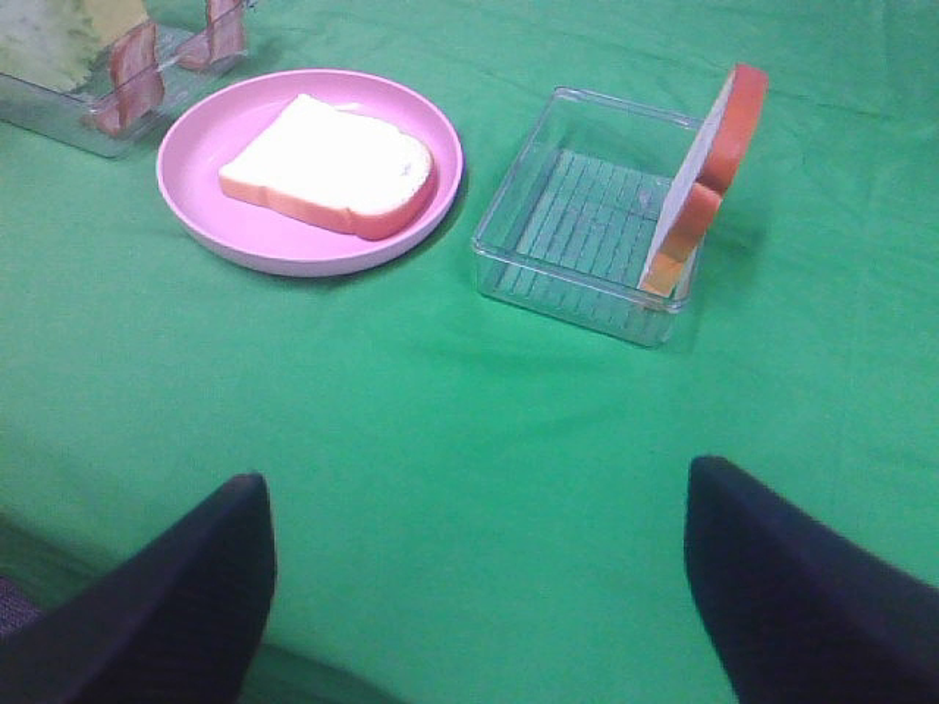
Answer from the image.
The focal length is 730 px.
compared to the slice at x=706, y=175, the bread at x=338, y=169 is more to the left in this shot.
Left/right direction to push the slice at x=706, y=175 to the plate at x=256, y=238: left.
